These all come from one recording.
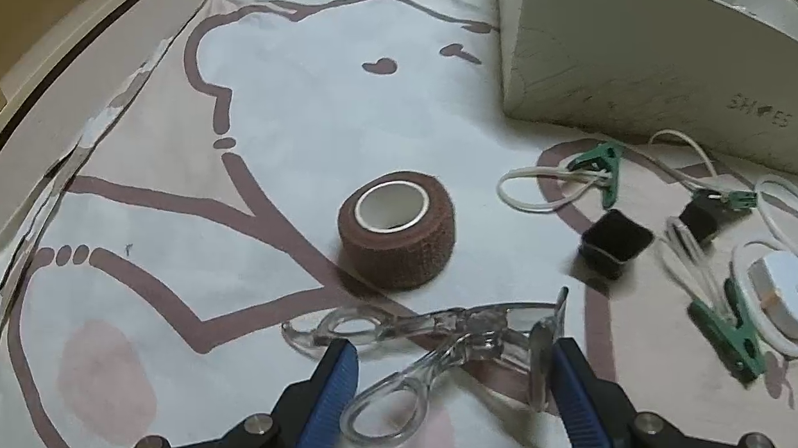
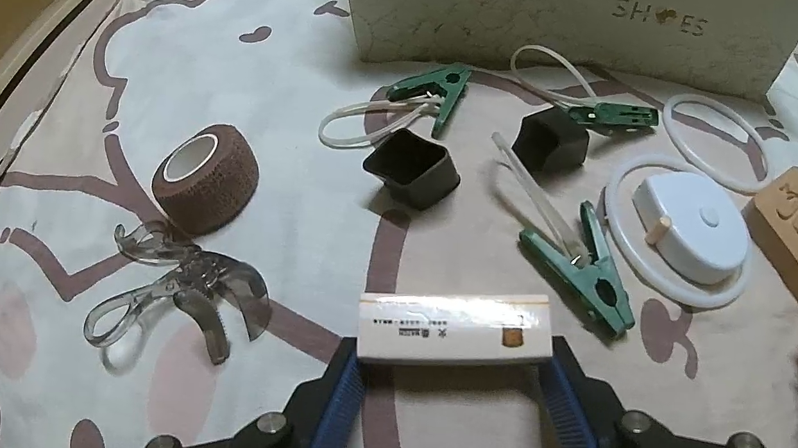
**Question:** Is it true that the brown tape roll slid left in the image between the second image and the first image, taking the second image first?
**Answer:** no

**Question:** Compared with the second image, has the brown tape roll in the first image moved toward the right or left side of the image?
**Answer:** right

